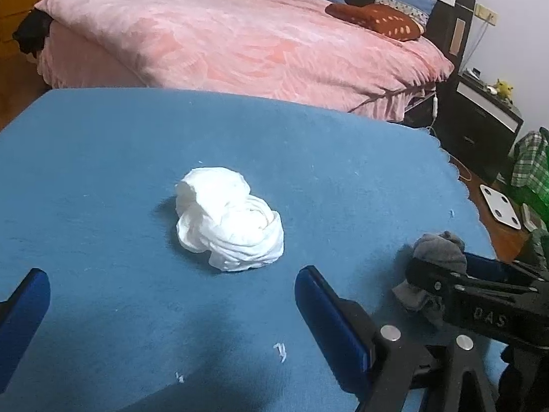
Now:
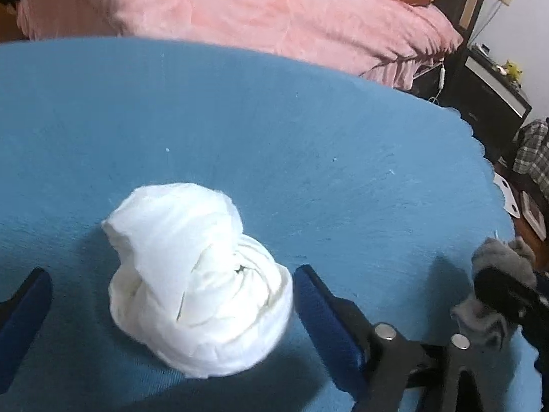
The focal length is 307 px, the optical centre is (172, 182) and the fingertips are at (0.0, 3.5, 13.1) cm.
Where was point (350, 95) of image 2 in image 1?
[327, 125]
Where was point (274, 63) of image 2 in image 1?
[272, 105]
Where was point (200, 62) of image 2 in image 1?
[216, 107]
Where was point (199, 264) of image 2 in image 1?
[227, 206]
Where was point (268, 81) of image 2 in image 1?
[266, 119]
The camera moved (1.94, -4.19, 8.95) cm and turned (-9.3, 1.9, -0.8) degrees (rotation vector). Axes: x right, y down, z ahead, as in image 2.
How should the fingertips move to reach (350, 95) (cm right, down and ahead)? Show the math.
In image 1: (327, 125)
Lens distortion: too large to triangulate
Depth ~ 24.6 cm
Right of the camera ~ 16.8 cm
Down from the camera ~ -8.2 cm
Offset = (right, down, depth) - fingertips = (16.8, -8.2, 24.6) - (0.0, 3.5, 13.1) = (16.8, -11.7, 11.5) cm
If I closed now, would that point be between the fingertips? no
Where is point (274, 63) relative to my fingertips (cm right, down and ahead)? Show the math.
In image 1: (272, 105)
Lens distortion: too large to triangulate
Depth ~ 26.9 cm
Right of the camera ~ 9.9 cm
Down from the camera ~ -11.5 cm
Offset = (right, down, depth) - fingertips = (9.9, -11.5, 26.9) - (0.0, 3.5, 13.1) = (9.9, -15.0, 13.8) cm
If I closed now, would that point be between the fingertips? no
